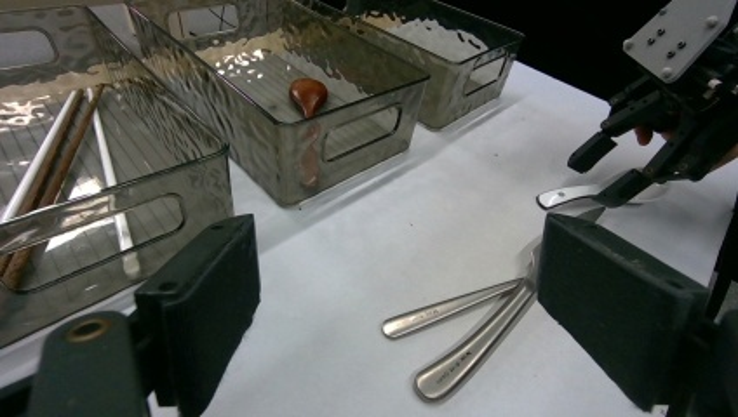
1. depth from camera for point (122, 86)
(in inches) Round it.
14 inches
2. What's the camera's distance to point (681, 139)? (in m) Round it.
0.28 meters
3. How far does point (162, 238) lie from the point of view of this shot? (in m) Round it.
0.22 meters
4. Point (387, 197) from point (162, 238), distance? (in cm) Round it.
17 centimeters
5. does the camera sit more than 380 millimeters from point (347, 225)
No
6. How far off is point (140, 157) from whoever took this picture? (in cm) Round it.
31 centimeters
